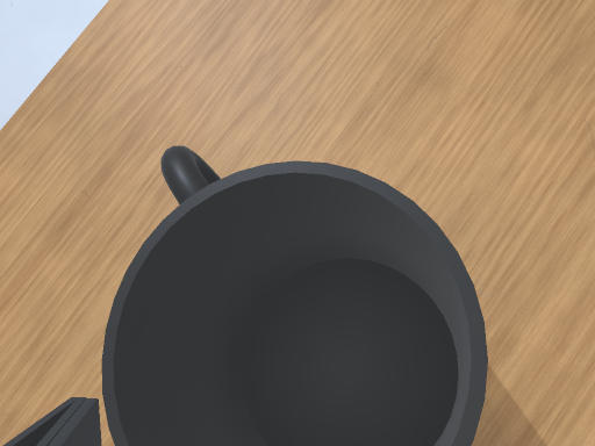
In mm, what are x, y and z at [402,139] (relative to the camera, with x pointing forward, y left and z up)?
(212, -42, 34)

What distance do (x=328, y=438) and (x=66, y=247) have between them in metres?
0.143

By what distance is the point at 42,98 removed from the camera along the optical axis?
0.270 metres

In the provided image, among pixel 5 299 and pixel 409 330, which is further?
pixel 5 299

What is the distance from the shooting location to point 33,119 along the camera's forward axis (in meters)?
0.267

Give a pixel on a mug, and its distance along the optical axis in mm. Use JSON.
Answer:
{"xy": [293, 317], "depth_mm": 197}

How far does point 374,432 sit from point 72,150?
18.8 centimetres

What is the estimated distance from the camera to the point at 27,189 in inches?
10.00

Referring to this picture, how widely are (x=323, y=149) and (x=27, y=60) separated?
0.578ft

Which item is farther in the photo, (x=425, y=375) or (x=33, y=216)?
(x=33, y=216)

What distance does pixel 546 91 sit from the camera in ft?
0.667

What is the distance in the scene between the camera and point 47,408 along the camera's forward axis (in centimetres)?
21.6

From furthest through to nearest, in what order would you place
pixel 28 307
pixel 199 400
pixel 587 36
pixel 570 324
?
1. pixel 28 307
2. pixel 587 36
3. pixel 570 324
4. pixel 199 400

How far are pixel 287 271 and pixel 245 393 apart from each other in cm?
4.7

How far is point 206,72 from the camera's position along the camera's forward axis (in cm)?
24.8

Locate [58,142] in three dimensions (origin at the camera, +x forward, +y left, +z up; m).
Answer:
(0.258, 0.117, 0.040)

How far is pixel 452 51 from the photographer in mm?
219

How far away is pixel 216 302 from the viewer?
6.64 inches
